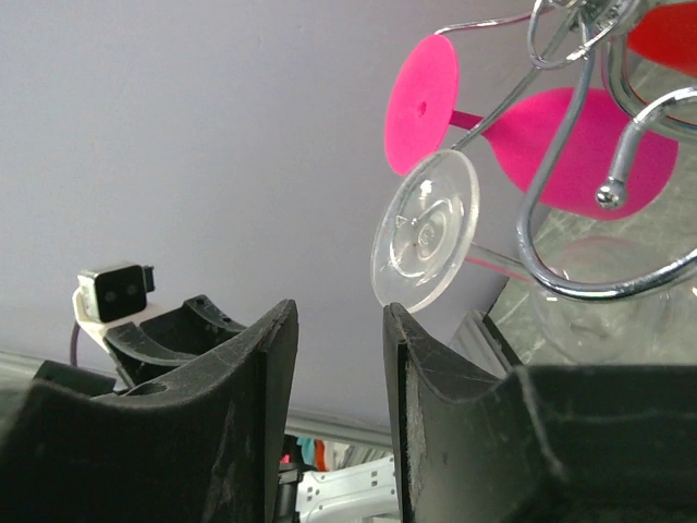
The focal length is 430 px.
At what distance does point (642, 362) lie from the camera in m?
0.421

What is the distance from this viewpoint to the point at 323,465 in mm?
1098

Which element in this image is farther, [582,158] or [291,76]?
[291,76]

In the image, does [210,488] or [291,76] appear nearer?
[210,488]

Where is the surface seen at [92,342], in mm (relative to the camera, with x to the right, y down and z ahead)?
(-403, 128, 646)

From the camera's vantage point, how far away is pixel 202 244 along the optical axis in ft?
2.013

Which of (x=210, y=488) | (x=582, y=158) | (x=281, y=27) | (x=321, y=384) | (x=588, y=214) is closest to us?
(x=210, y=488)

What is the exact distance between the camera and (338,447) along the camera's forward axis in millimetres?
1051

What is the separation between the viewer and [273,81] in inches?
20.91

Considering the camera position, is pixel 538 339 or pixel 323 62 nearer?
pixel 323 62

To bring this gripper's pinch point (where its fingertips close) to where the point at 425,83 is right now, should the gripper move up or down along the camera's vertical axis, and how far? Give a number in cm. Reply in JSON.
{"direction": "up", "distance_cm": 11.4}

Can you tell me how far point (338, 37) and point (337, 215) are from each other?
231 mm

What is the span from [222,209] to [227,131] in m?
0.108

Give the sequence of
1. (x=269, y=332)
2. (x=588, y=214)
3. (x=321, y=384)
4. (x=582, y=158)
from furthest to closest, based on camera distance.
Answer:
1. (x=321, y=384)
2. (x=588, y=214)
3. (x=582, y=158)
4. (x=269, y=332)

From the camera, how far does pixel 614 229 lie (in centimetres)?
50.1

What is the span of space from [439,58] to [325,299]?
50.1 centimetres

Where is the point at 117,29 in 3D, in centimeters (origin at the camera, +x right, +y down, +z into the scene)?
(-27.4, -26.1, 48.5)

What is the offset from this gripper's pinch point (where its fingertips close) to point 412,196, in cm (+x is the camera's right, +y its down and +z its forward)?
(2.8, -4.4, 4.0)

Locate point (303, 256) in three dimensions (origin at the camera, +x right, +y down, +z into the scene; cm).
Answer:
(-8.0, -0.3, 64.4)

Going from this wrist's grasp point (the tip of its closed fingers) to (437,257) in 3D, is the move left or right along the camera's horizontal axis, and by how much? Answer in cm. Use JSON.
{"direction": "right", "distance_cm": 3.3}

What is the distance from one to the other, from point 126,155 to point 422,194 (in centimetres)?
49.6

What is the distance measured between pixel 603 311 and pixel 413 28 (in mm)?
405

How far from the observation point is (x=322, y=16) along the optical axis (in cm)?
50.8

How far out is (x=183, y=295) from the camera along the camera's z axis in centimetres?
64.6

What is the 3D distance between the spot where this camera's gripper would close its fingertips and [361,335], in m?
0.584

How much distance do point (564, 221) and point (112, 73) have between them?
0.605m

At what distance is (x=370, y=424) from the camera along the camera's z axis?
82.0 centimetres
